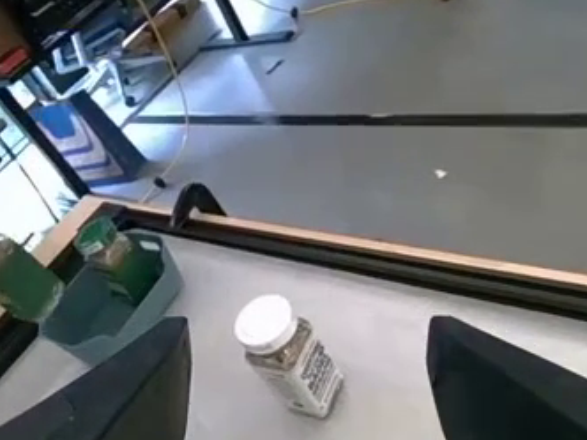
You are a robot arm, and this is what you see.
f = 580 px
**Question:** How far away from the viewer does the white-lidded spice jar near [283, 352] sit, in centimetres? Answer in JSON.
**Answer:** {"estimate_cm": 40.8}

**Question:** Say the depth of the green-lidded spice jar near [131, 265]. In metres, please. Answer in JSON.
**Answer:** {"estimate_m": 0.627}

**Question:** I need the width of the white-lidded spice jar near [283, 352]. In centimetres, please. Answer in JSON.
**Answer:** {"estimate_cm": 4.9}

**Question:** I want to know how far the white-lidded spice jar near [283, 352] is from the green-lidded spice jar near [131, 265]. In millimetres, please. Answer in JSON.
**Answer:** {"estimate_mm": 275}

